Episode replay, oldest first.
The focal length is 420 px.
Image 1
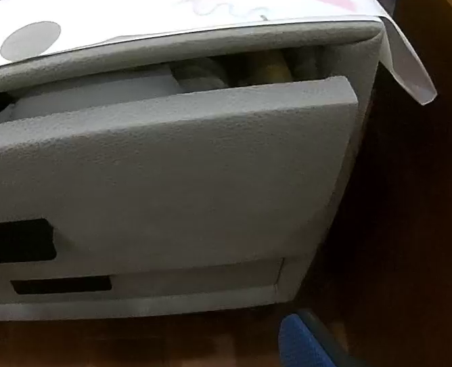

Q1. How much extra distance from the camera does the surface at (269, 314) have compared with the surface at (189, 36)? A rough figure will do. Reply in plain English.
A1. From the camera, the surface at (269, 314) is more distant than the surface at (189, 36) by 0.38 m.

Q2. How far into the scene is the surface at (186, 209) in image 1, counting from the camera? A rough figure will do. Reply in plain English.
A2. The distance between the lens and the surface at (186, 209) in image 1 is 0.23 m.

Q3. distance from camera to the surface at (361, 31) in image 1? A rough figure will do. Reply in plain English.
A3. From the lens, the surface at (361, 31) in image 1 is about 0.19 m away.

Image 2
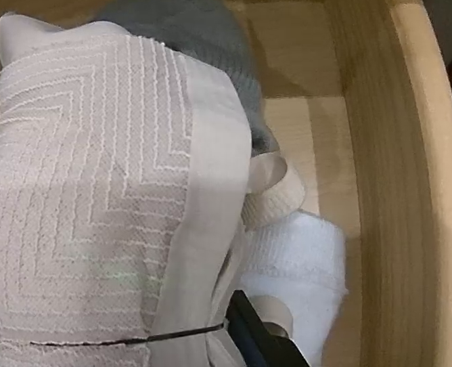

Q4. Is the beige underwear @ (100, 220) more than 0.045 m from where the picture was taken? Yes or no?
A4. Yes

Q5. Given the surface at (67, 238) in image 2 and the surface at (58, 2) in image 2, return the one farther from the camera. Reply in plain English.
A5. Seen from the camera, of the surface at (67, 238) in image 2 and the surface at (58, 2) in image 2 the further one is the surface at (58, 2) in image 2.

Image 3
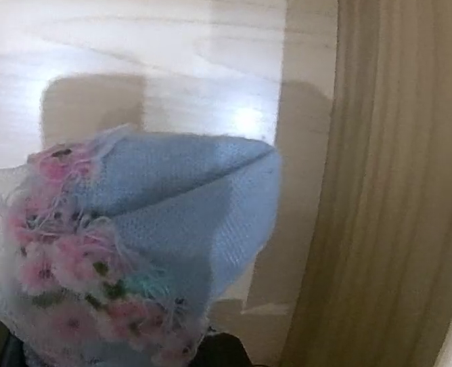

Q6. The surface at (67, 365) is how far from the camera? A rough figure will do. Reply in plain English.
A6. The surface at (67, 365) lies at roughly 0.08 m from the camera.

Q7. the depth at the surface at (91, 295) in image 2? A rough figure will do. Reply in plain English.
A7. The surface at (91, 295) in image 2 lies at roughly 0.08 m from the camera.

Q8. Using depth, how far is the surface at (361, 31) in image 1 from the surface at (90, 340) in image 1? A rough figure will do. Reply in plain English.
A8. Measured in 3D, the distance from the surface at (361, 31) in image 1 to the surface at (90, 340) in image 1 is 0.50 m.

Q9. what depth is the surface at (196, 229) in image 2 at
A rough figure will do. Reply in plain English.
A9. The camera is separated from the surface at (196, 229) in image 2 by 0.09 m.

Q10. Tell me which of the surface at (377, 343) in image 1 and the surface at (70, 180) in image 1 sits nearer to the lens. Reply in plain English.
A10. Looking at the surface at (377, 343) in image 1 and the surface at (70, 180) in image 1, the camera sits closer to the surface at (70, 180) in image 1.

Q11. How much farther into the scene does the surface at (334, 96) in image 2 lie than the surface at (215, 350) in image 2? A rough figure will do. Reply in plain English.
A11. The camera's distance to the surface at (334, 96) in image 2 is greater than its distance to the surface at (215, 350) in image 2 by 0.11 m.

